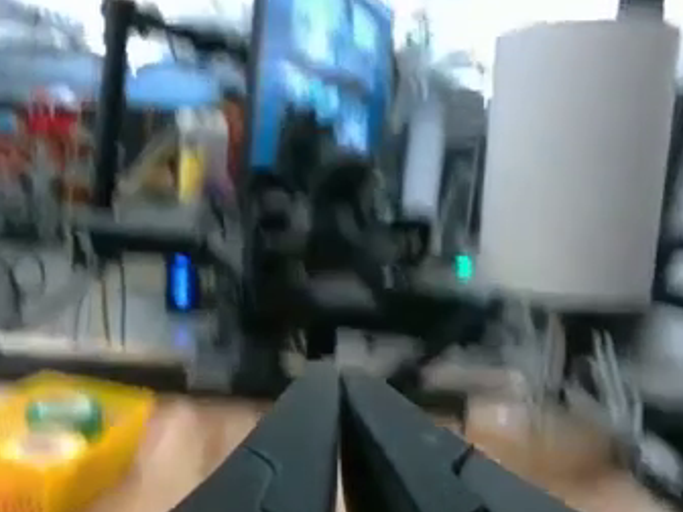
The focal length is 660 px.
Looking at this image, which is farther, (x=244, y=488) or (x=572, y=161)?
(x=572, y=161)

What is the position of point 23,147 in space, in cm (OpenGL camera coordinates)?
(-189.7, 65.0, -377.1)

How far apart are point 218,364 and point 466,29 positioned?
315.8 centimetres

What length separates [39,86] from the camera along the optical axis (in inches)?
145.79

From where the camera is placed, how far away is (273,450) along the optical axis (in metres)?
0.07

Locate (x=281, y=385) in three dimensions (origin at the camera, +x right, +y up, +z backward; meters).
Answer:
(-0.069, -0.146, -0.740)

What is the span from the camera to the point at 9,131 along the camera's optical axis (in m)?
3.75

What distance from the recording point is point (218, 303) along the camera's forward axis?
747 mm

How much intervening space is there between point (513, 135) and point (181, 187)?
92.1 cm

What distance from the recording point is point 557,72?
1.848ft

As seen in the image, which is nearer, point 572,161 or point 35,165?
point 572,161

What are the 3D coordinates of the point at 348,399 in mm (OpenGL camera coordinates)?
(1, -20, -93)

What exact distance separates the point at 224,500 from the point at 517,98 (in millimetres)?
570

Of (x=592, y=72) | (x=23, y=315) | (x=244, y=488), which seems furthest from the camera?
(x=23, y=315)

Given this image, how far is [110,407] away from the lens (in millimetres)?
563

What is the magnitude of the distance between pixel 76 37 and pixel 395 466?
4.06m

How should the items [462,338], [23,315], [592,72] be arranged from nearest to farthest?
[592,72] → [462,338] → [23,315]

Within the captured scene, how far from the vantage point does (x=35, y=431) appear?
48.0 cm

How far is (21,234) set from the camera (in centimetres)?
387.1

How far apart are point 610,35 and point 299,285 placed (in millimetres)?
372

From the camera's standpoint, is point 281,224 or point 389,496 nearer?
point 389,496

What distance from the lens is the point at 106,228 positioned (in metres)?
1.11

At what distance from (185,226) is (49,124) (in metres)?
3.08
